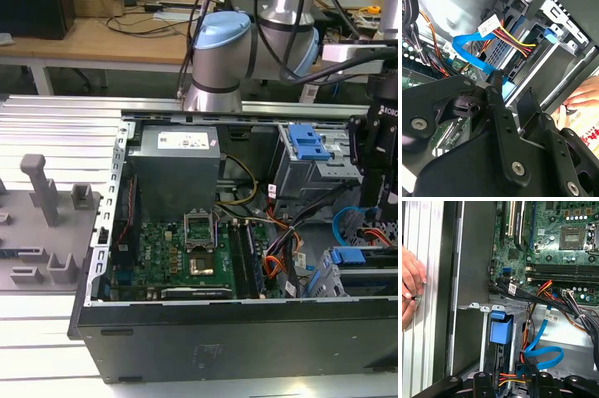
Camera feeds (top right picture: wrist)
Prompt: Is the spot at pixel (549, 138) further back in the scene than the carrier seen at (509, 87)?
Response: No

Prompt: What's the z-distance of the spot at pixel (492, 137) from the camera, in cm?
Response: Roughly 7.9 cm from the viewpoint.

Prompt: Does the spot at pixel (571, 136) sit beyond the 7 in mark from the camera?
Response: No

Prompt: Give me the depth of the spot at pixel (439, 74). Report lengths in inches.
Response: Maybe 11.2 in.

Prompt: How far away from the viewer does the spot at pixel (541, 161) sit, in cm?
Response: The camera is 8.0 cm from the spot at pixel (541, 161).

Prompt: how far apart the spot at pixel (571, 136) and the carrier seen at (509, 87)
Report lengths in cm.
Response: Around 11.2 cm, point to point.

